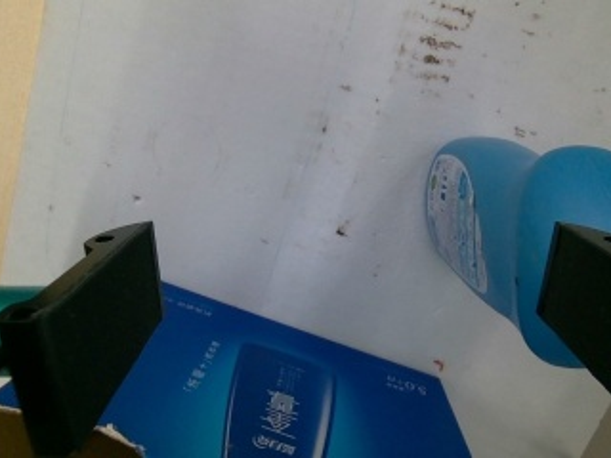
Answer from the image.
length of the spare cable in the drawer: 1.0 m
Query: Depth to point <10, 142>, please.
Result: 318 mm.
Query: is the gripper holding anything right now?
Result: doesn't look like it, jaws are open
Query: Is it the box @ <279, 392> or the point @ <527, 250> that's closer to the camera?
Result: The point @ <527, 250>.
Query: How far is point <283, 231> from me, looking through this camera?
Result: 315 mm.
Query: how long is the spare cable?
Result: The spare cable is 1.0 m long.
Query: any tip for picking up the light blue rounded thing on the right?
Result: grip gently around its narrower waist
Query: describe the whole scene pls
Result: A light blue, rounded plastic object with a label lies on the right of a scuffed white surface. A dark blue printed box is at the bottom, with a bit of torn cardboard and something green at the lower left. Two black gripper fingers show at the left and right edges.
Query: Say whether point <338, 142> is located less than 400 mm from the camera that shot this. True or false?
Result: True.
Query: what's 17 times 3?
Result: it's 51
